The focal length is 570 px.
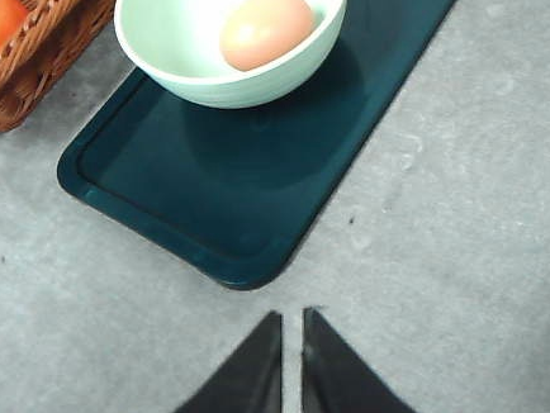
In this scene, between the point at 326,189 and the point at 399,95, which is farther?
the point at 399,95

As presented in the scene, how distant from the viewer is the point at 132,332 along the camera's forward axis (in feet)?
0.995

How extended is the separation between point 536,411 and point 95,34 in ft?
1.150

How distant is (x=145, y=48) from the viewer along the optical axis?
32.2 cm

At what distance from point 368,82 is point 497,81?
0.073 meters

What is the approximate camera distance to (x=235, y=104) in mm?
306

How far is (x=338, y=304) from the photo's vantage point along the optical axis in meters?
0.285

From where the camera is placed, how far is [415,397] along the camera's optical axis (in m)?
0.259

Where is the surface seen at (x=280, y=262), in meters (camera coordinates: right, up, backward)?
(0.003, -0.029, -0.294)

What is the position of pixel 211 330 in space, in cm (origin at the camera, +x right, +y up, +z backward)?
(-3.2, -6.3, -29.4)

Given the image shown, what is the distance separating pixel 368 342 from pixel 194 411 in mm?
201

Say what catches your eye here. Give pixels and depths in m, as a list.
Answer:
- tray [255,193]: 0.319 m
- egg [265,31]: 0.317 m
- green bowl [180,4]: 0.348 m

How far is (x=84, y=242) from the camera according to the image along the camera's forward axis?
0.336 m

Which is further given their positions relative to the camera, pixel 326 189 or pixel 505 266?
pixel 326 189

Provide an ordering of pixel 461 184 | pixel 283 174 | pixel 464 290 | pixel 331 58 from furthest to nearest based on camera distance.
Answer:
1. pixel 331 58
2. pixel 283 174
3. pixel 461 184
4. pixel 464 290

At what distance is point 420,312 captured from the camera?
27.5cm

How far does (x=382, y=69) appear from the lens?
339 millimetres

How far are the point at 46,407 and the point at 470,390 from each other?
206mm
